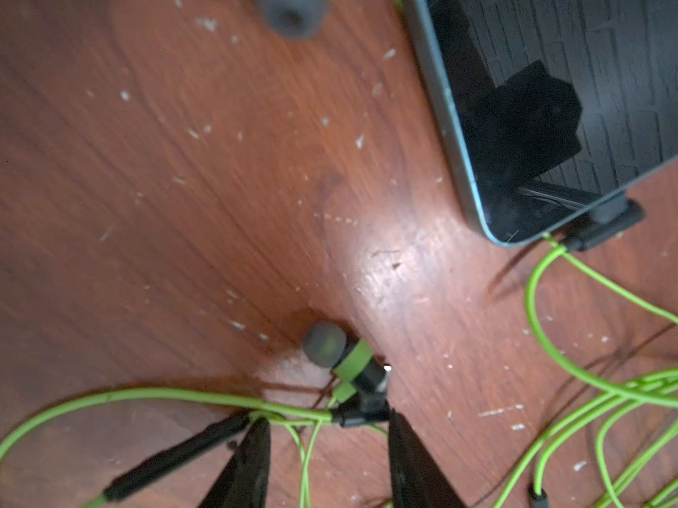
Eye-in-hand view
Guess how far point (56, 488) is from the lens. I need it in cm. 9.0 cm
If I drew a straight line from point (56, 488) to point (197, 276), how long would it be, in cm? 9.1 cm
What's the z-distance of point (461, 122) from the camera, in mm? 65 mm
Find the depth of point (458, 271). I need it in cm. 8.5 cm
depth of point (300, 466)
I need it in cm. 10.5 cm
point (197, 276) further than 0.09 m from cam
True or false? false
